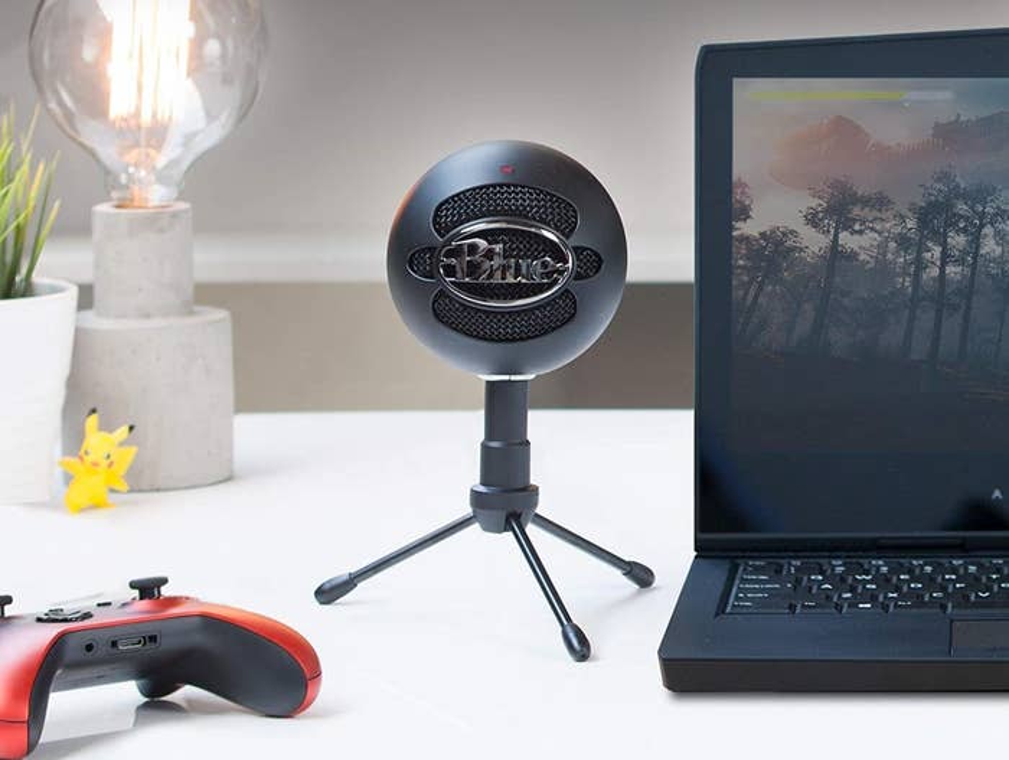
depth offset the concrete lamp base at (153, 354) relative to the tripod leg at (388, 561) (inches): 8
the tripod leg at (388, 561) → the black spherical microphone at (506, 319) length (inches): 5
distance from pixel (588, 224) to the yellow figurine at (98, 466) (inches): 13
distance between pixel (833, 651) and the concrete lamp base at (153, 354) (inches): 18
the black spherical microphone at (506, 319) camera range (inches): 39
the yellow figurine at (98, 466) observed depth (inches): 47
real distance pixel (872, 87) to pixel (564, 277) (inches): 6
